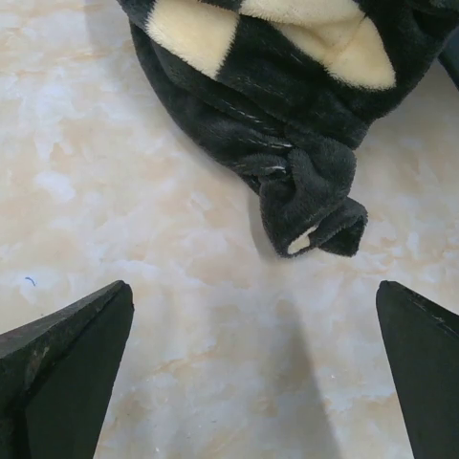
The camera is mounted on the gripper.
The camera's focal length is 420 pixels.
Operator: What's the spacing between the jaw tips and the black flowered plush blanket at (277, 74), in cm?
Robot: Around 10.6 cm to the black flowered plush blanket at (277, 74).
